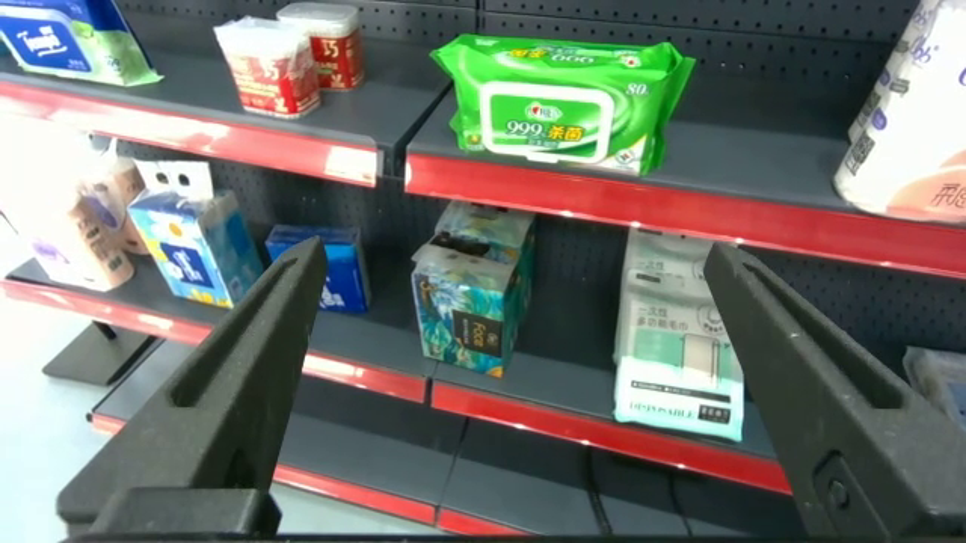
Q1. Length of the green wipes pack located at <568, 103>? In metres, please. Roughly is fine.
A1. 0.19 metres.

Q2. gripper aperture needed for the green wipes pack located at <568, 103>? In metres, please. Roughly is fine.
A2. 0.10 metres.

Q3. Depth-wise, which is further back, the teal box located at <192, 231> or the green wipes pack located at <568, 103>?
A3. The teal box.

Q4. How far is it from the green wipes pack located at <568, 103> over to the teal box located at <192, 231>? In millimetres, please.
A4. 602 millimetres.

